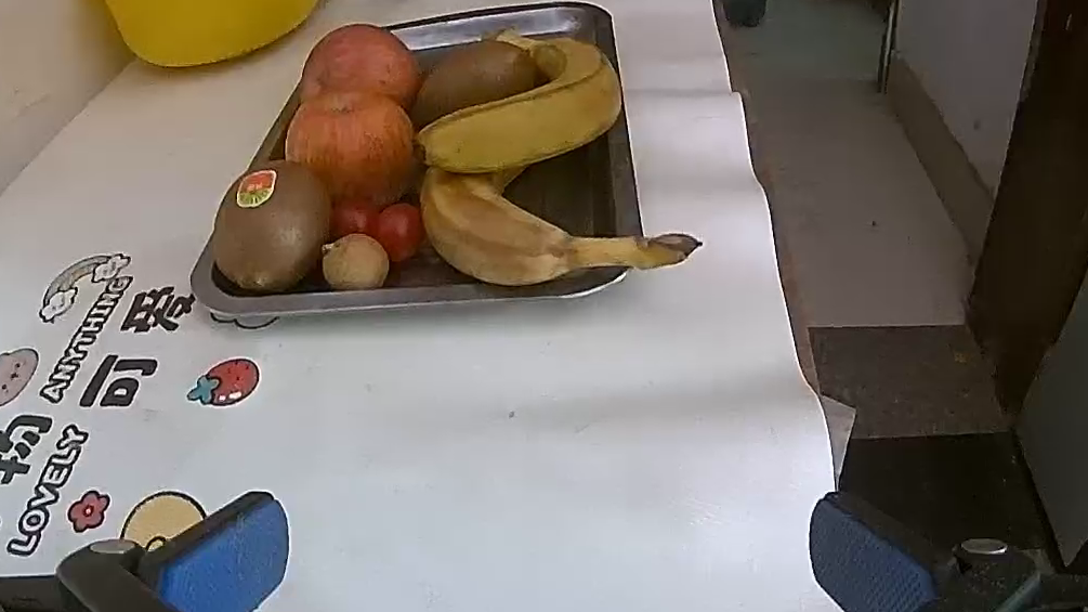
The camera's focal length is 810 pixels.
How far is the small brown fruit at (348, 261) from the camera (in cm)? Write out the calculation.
Actual size ≈ 2.9 cm
Edge pixels: (321, 263), (388, 260)
Size in pixels = √((388 - 321)² + (263 - 260)²) = 67 px
Depth = focal length · actual size / size in pixels = 810 · 2.9 / 67 = 35.1 cm
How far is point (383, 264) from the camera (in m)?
0.34
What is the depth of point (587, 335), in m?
0.32
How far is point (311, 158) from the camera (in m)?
0.37
